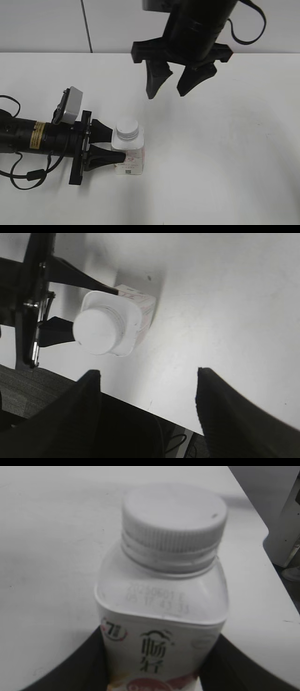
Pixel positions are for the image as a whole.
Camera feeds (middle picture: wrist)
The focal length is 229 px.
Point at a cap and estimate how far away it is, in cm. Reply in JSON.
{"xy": [99, 328], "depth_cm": 18.6}
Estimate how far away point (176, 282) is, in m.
0.287
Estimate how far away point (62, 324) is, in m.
0.250
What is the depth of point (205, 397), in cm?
10.4
